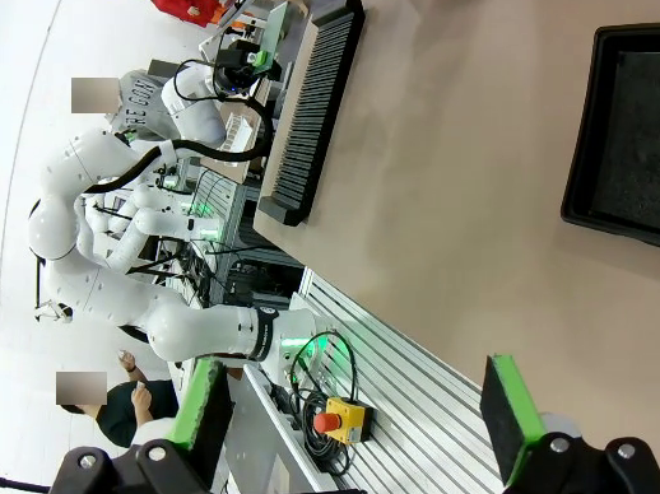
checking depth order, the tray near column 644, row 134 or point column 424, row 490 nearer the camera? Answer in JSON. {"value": "tray near column 644, row 134"}
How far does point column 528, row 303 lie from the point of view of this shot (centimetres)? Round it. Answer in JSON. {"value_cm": 42}
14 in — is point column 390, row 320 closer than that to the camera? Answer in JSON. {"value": false}
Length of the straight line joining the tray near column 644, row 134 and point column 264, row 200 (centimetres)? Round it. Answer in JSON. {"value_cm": 81}
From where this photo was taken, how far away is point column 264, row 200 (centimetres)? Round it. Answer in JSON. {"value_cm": 101}
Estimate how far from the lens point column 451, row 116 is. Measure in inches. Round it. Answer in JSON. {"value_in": 22}
